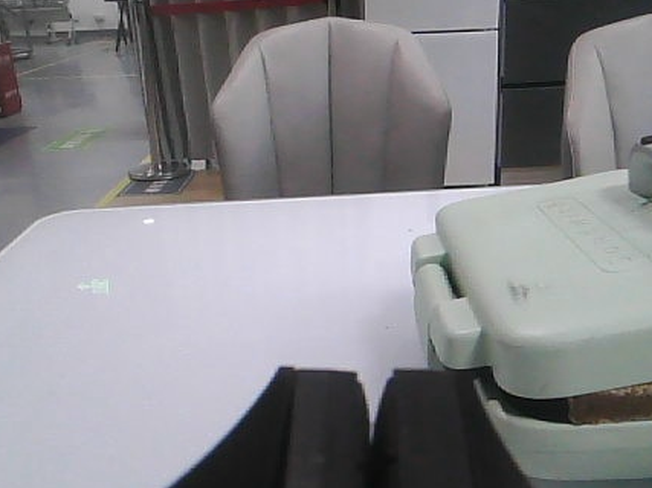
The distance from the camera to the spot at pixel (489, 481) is 9 cm.
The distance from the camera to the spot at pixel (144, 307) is 67 cm.
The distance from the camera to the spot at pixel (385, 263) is 72 cm.
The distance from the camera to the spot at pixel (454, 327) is 39 cm.
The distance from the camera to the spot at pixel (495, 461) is 9 cm.
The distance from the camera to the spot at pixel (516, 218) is 50 cm.
